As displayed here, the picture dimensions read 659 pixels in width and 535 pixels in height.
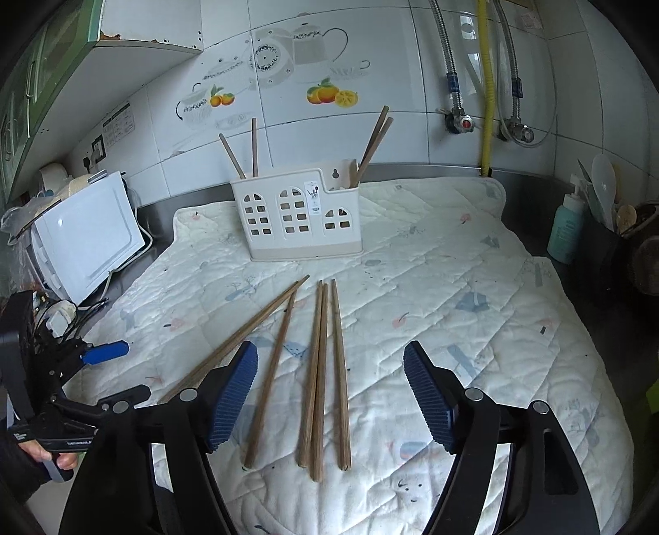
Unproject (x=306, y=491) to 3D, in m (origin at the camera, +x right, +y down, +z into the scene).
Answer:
(-0.016, 0.150, 0.134)

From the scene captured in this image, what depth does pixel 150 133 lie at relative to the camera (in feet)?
1.551

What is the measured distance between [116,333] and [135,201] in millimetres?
524

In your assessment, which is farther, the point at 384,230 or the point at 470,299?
the point at 384,230

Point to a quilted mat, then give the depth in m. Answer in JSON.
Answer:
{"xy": [452, 288], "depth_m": 0.296}

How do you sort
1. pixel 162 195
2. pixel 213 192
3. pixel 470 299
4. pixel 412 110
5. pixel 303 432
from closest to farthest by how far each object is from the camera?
pixel 303 432 < pixel 470 299 < pixel 412 110 < pixel 213 192 < pixel 162 195

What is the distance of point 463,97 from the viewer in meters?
0.349

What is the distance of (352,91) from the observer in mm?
391

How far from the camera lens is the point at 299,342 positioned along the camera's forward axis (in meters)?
0.262

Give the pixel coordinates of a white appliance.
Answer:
(88, 236)

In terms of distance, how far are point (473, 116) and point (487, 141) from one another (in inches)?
2.33

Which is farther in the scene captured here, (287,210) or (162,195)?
(162,195)

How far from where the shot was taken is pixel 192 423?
60mm

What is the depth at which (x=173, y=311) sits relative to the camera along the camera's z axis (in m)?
0.329

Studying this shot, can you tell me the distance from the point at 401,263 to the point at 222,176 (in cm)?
46.3

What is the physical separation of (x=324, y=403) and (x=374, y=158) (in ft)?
1.488

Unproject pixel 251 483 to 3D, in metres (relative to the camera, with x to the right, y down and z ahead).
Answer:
(-0.058, 0.154, 0.139)

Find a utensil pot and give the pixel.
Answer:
[599, 245]

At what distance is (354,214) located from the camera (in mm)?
363

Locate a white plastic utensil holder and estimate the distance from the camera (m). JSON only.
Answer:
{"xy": [298, 218], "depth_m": 0.368}

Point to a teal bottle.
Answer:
(566,230)

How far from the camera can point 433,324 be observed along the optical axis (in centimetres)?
25.3
